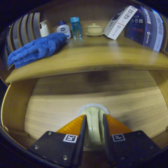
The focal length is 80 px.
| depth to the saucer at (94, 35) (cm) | 26 |
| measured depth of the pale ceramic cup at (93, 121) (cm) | 12 |
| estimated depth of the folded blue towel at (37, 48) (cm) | 13 |
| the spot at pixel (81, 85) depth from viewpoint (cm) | 24 |
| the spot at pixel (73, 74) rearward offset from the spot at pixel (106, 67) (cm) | 17 |
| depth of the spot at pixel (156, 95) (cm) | 16 |
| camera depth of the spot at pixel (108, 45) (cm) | 17 |
